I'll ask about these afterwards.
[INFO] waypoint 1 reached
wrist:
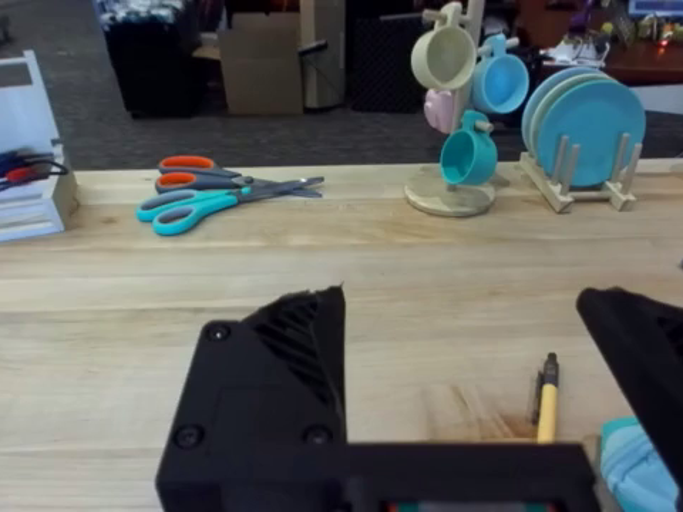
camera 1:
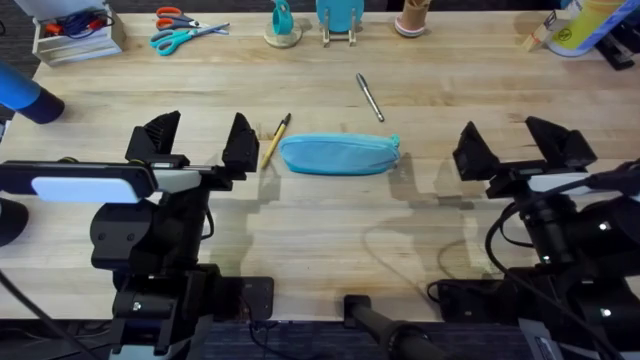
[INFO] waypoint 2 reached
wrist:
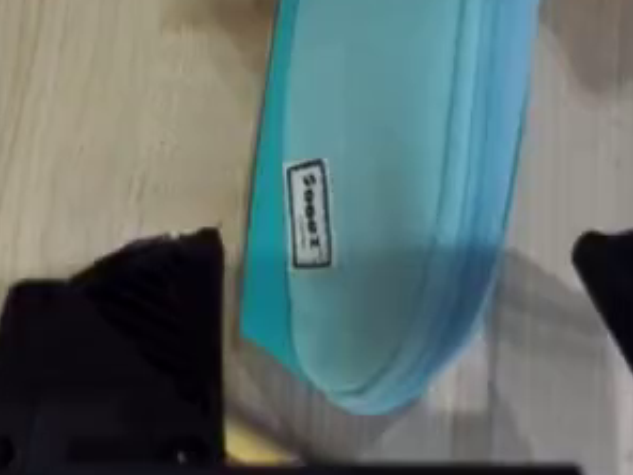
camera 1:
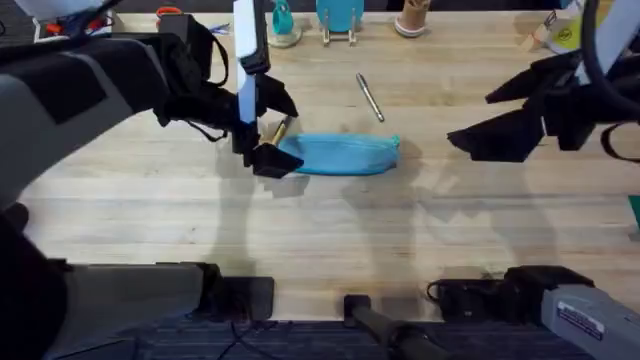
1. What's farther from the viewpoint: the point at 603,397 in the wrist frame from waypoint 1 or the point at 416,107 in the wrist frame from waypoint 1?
Out of the point at 603,397 in the wrist frame from waypoint 1 and the point at 416,107 in the wrist frame from waypoint 1, the one further from the camera is the point at 416,107 in the wrist frame from waypoint 1.
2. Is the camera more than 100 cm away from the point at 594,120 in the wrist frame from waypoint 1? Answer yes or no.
No.
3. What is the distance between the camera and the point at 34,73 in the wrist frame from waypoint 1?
The distance between the lens and the point at 34,73 in the wrist frame from waypoint 1 is 58 cm.
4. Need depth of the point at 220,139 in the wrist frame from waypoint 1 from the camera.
Along the camera's viewing axis, the point at 220,139 in the wrist frame from waypoint 1 is 291 cm out.
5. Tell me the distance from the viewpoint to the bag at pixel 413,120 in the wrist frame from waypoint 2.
The bag at pixel 413,120 in the wrist frame from waypoint 2 has a depth from the camera of 20 cm.
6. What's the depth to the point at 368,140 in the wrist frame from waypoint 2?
Relative to the camera, the point at 368,140 in the wrist frame from waypoint 2 sits at a depth of 21 cm.
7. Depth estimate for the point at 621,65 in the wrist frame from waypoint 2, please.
The distance from the camera to the point at 621,65 in the wrist frame from waypoint 2 is 31 cm.
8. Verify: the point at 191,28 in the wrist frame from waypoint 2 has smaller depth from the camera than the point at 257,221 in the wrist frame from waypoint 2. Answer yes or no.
No.
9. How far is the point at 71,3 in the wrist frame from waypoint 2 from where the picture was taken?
Along the camera's viewing axis, the point at 71,3 in the wrist frame from waypoint 2 is 29 cm out.
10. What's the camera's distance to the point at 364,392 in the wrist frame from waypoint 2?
The point at 364,392 in the wrist frame from waypoint 2 lies at roughly 22 cm from the camera.
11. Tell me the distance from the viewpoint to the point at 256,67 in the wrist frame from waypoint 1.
Measured from the camera, the point at 256,67 in the wrist frame from waypoint 1 is 307 cm away.
